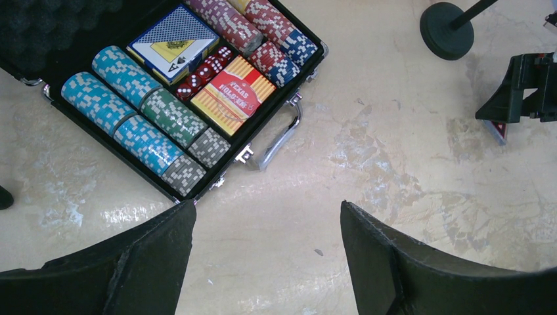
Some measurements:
1. Sideways adjustment for the case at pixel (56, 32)?
1: left 0.223 metres 2: right 0.223 metres
1
2. What's the along-axis gap between the gripper tips and the case?
1: 0.360 metres 2: 0.208 metres
2
